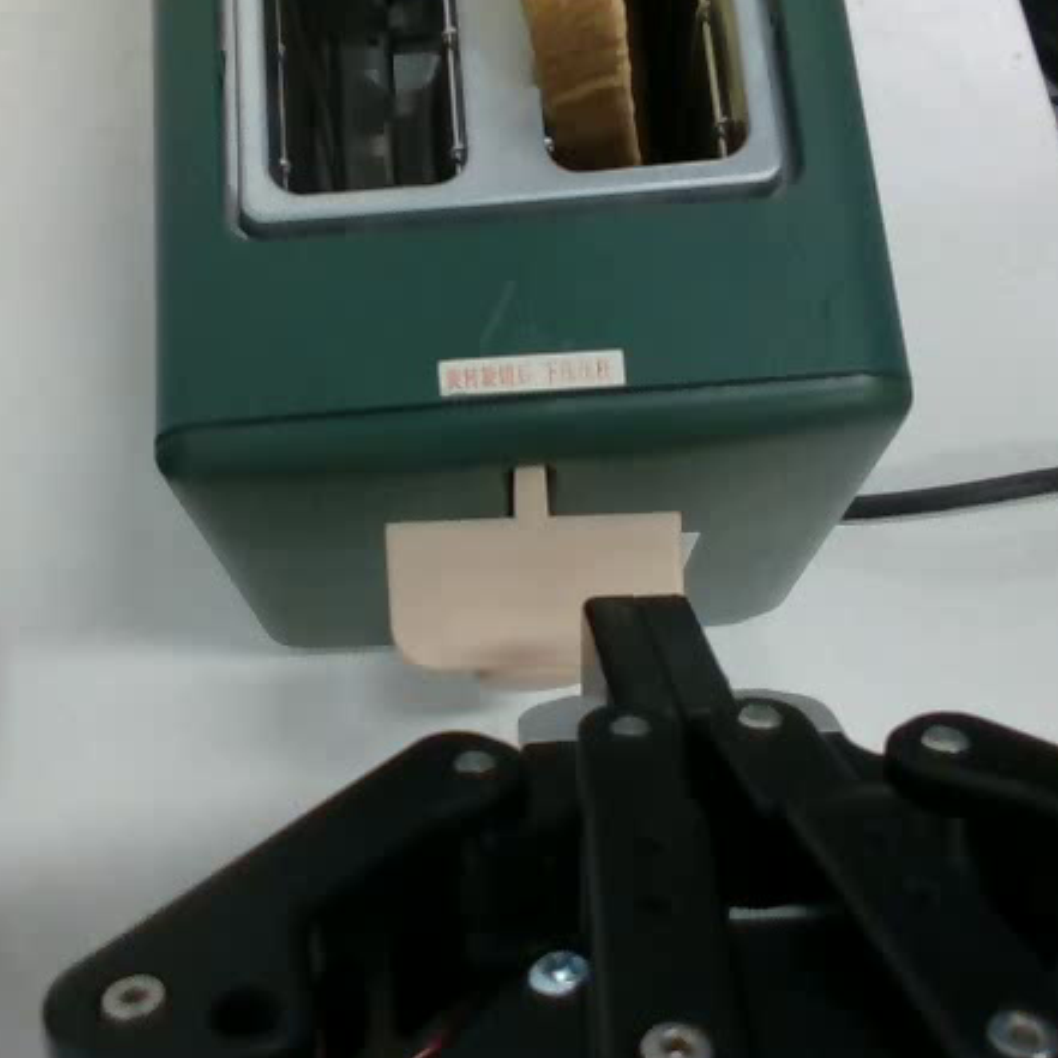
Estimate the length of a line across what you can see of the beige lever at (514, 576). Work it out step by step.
Real size ≈ 4.9 cm
Opposite edges: (387, 576), (682, 576)
Apparent size = 682 − 387 = 295 px
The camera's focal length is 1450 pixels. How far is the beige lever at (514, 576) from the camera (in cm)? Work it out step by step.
Distance from the camera = focal length × real size / apparent size = 1450 × 4.9 / 295 = 24.1 cm
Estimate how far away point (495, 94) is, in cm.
25.4
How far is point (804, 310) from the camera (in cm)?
23.8
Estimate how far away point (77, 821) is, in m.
0.379
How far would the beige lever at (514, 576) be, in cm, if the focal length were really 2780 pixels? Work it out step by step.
Distance from the camera = focal length × real size / apparent size = 2780 × 4.9 / 295 = 46.2 cm
